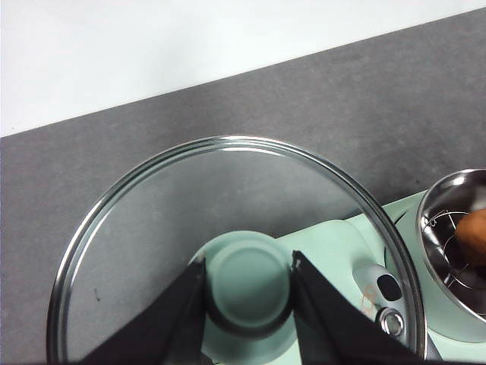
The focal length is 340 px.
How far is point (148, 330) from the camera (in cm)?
7.7
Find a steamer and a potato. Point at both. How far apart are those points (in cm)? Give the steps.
Steamer: at (447, 191), depth ≈ 35.5 cm
Potato: at (474, 236), depth ≈ 34.7 cm
Difference across the image ≈ 5.1 cm
Depth difference = 35.5 - 34.7 = 0.8 cm
Distance = √(difference across the image² + depth difference²) = √(5.1² + 0.8²) = 5.2 cm
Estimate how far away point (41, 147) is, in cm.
51.8
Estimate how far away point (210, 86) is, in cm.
58.4
